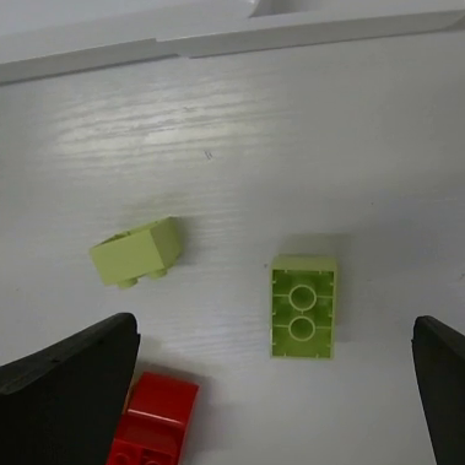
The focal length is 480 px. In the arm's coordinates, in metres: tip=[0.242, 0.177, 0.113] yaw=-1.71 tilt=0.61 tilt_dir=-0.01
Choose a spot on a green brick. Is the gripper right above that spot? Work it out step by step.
Green brick: pixel (304, 308)
Spot straight below the gripper: (297, 258)
Gap right in the picture ≈ 0.004 m
Gap up in the picture ≈ -0.024 m
Picture right, in the arm's axes = (cos(yaw), sin(yaw)) = (cos(-1.71), sin(-1.71)) = (-0.139, -0.990)
Picture up, in the arm's axes = (-sin(yaw), cos(yaw)) = (0.990, -0.139)
Move = gap right · picture right + gap up · picture up = 0.004 · (-0.139, -0.990) + (-0.024) · (0.990, -0.139) = (-0.024, -0.001) m
New position = tip + move = (0.242, 0.177) + (-0.024, -0.001) = (0.218, 0.176) m
Length of the move = √((-0.024)² + (-0.001)²) = 0.024 m
Lined up (within 0.02 m)? 0.024 ≥ 0.02, so no
